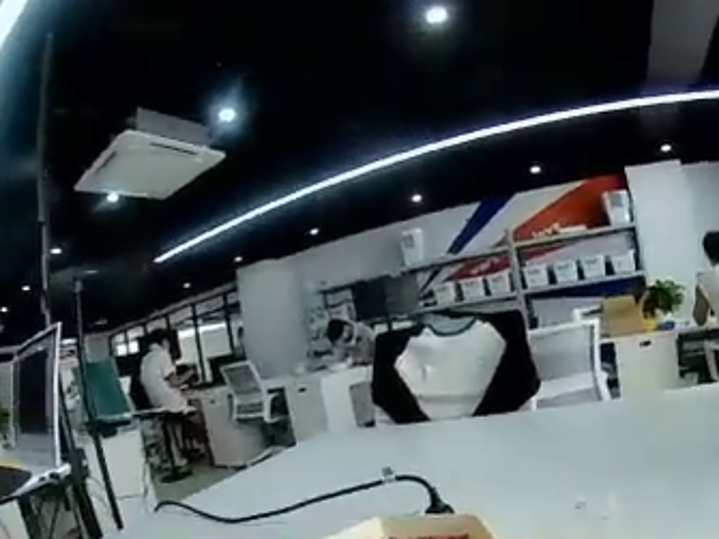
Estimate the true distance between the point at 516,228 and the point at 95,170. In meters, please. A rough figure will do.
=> The distance is about 4.30m.
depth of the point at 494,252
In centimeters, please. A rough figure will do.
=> 498cm or so.
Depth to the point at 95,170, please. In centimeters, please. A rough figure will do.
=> I'd say 285cm.
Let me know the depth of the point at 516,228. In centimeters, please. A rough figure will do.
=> The point at 516,228 sits about 497cm away.
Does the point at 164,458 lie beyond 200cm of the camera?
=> yep
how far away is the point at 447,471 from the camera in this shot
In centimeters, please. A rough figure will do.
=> 65cm from the camera.
